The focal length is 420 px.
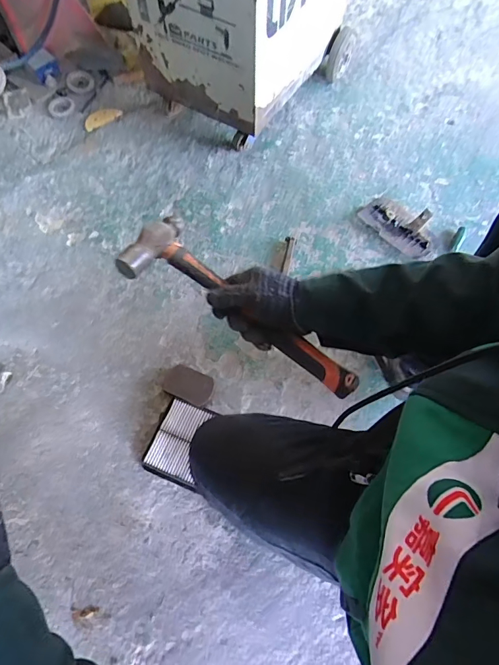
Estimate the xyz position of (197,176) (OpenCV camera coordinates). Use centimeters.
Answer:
(-14.5, -43.7, 117.4)

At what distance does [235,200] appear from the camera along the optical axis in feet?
3.72

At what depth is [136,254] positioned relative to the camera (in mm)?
519

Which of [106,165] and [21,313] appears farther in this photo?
[106,165]

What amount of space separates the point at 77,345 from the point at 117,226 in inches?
13.45

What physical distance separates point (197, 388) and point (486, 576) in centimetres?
76.7

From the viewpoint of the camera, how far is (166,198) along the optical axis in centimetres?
112.2

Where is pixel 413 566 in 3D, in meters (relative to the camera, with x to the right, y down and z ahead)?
(0.086, 0.123, 0.220)

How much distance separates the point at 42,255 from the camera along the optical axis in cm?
106.8

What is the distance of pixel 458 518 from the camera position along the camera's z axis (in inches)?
8.58

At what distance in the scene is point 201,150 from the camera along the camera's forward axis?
1.21m

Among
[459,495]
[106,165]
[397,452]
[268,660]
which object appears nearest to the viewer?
[459,495]

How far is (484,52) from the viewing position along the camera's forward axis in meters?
1.38

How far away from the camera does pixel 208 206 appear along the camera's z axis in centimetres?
112.9

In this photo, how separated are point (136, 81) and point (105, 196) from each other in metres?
0.46

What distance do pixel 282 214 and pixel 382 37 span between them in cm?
81.5

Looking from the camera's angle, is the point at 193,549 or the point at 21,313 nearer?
the point at 193,549

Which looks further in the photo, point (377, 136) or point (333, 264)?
point (377, 136)

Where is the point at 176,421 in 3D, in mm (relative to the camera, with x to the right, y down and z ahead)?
(-151, 185, 868)

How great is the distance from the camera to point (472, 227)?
1102 mm

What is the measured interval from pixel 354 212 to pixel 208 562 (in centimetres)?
90.4

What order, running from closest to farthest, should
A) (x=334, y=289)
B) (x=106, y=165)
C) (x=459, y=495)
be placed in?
1. (x=459, y=495)
2. (x=334, y=289)
3. (x=106, y=165)

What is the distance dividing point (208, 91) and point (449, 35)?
3.112 feet
